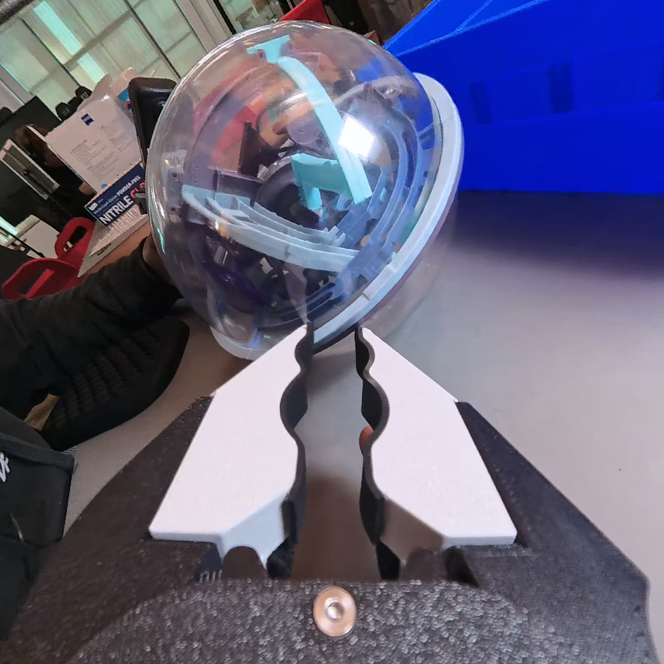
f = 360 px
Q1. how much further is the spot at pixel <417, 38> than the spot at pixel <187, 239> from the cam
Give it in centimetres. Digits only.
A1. 13.2

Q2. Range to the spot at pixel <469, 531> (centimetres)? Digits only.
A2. 6.0

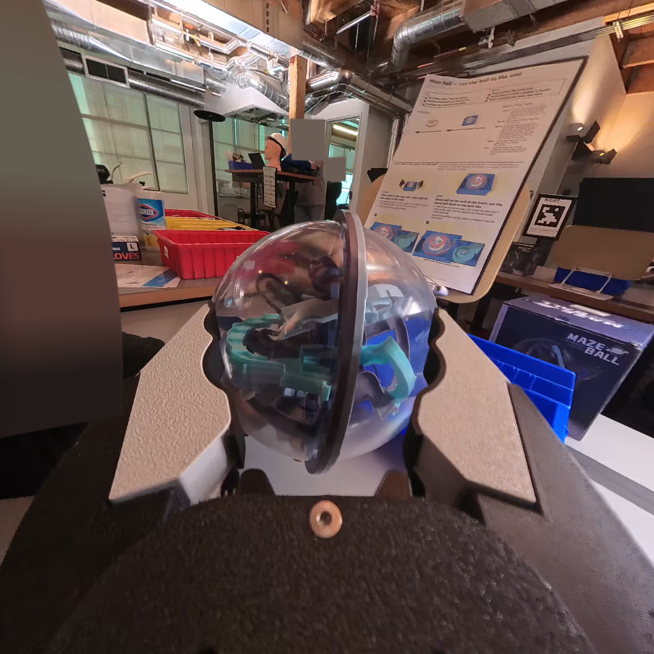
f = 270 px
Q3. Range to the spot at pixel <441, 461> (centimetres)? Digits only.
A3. 6.5

